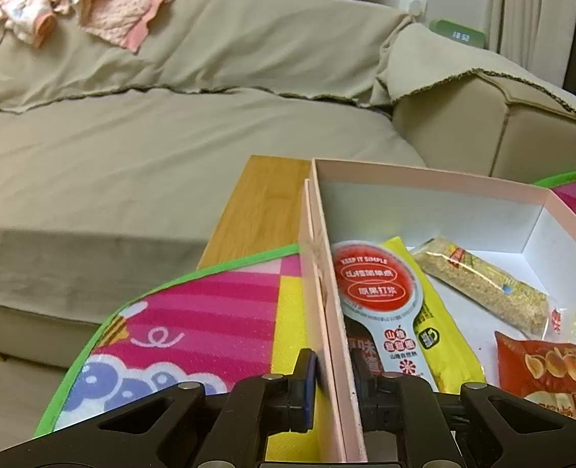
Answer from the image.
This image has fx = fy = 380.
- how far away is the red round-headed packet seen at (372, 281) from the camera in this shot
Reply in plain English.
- The range from the camera to the red round-headed packet seen at (372, 281) is 20.3 centimetres.
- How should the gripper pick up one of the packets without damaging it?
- Pinch it gently by an edge.
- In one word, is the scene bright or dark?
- Bright
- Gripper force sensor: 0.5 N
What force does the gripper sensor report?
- The gripper force sensor reports 0.5 N.
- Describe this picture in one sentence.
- A black gripper is in front of an open box with a white inside that holds several colourful packets, with a beige sofa behind it.
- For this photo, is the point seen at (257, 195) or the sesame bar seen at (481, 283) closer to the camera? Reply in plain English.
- Checking the point seen at (257, 195) against the sesame bar seen at (481, 283), the one with less depth is the sesame bar.
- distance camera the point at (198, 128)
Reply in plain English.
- Seen from the camera, the point at (198, 128) lies at a depth of 66.3 centimetres.
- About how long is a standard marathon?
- About 42 kilometres.
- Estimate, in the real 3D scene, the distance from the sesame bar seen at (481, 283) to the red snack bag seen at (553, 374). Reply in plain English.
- The 3D distance between the sesame bar seen at (481, 283) and the red snack bag seen at (553, 374) comes to 7.9 centimetres.
